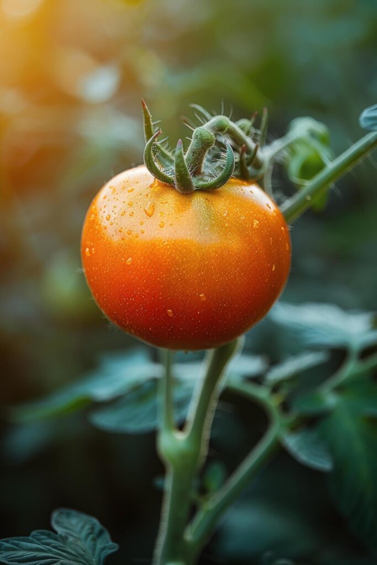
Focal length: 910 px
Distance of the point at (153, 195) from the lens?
About 271 millimetres
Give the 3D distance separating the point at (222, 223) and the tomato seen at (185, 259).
About 15 millimetres
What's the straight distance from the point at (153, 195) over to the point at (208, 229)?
About 20 millimetres
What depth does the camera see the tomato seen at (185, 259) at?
About 265 millimetres
